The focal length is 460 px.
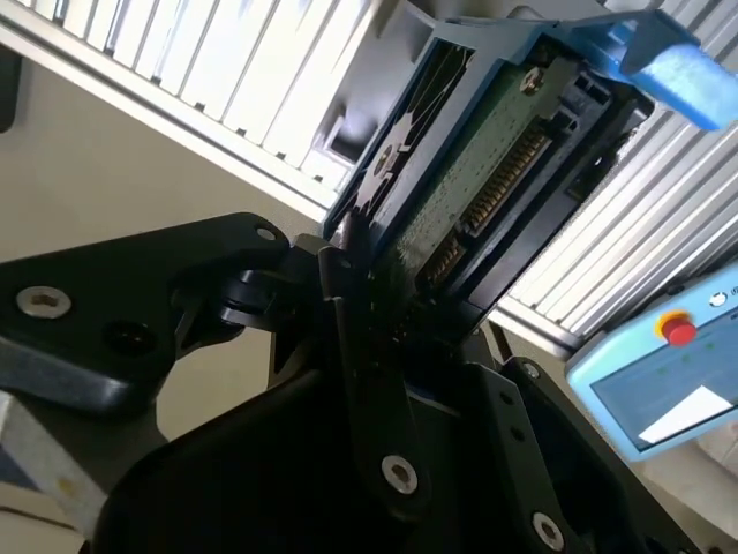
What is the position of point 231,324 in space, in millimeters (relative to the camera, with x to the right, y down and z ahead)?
(-31, 12, 105)

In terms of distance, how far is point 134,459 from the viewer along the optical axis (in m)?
0.062

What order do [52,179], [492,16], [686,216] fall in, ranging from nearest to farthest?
[492,16], [686,216], [52,179]

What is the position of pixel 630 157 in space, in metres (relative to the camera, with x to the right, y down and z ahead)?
(0.246, -0.109, 0.423)

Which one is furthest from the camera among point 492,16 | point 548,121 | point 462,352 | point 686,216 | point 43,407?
point 686,216

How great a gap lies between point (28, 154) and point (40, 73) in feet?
0.772

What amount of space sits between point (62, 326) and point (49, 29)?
42.9 cm

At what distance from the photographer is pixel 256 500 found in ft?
0.204

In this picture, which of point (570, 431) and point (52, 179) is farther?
point (52, 179)

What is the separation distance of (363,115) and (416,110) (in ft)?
0.818

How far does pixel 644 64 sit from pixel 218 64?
1.244 feet

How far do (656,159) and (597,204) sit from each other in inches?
2.49

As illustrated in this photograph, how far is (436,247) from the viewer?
0.356 ft

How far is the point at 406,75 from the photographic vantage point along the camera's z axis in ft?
1.249

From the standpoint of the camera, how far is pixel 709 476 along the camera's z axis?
2.795 ft

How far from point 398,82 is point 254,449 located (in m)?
0.370

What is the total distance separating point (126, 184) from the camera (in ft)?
4.232

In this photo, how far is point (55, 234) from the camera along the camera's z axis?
1.375 m

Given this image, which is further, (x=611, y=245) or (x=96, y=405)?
(x=611, y=245)

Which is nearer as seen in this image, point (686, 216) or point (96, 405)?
point (96, 405)

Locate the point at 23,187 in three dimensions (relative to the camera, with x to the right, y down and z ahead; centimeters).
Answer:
(-98.9, -25.1, 130.2)

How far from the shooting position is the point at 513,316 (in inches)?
20.23

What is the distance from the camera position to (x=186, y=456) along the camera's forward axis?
0.063m
